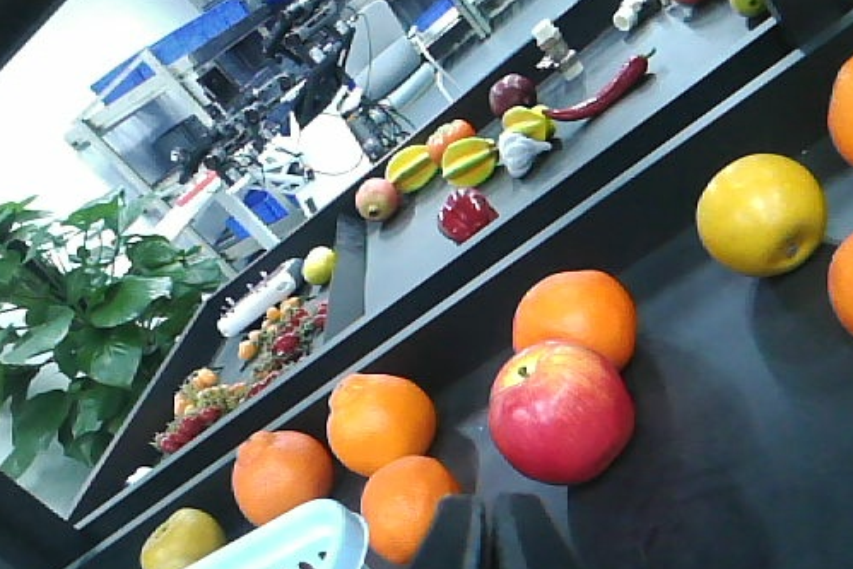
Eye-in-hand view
Input: tool tip to the dark red apple at pixel (559, 398), distance please
(in centimeters)
Output: The separation between the fingertips and the dark red apple at pixel (559, 398) measures 41.0 cm.
